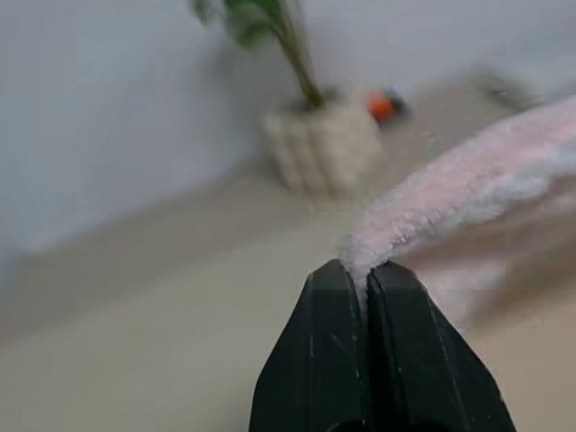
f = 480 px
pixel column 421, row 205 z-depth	9.0 centimeters.
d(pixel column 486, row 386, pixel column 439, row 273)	4.3 centimeters.
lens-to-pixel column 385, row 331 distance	6.9 centimeters.
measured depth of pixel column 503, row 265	11.2 centimeters.
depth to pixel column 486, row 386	6.2 centimeters.
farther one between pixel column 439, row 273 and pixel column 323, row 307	Pixel column 439, row 273.
